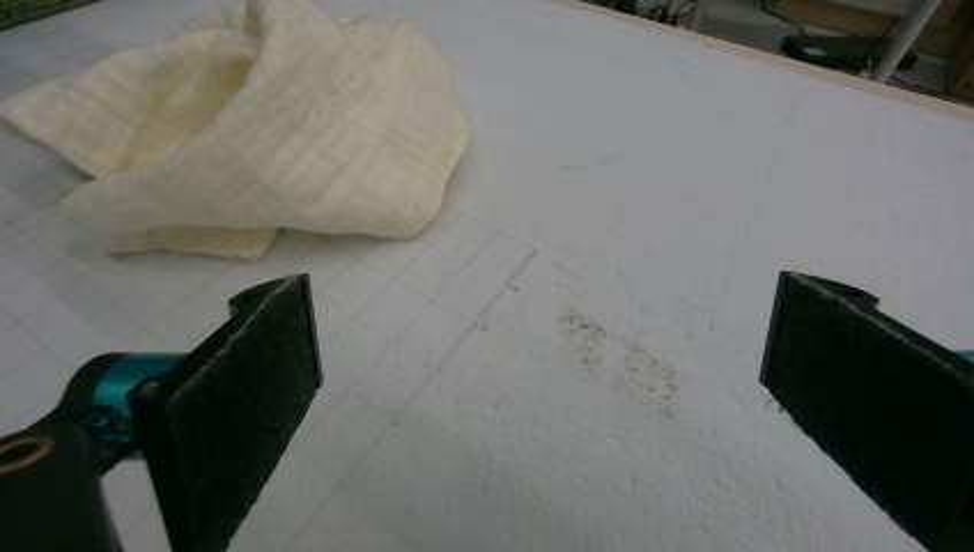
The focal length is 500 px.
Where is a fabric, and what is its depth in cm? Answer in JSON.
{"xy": [272, 123], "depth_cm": 17.6}
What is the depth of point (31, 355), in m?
0.17
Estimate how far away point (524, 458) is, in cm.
15.6
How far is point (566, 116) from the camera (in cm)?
29.3
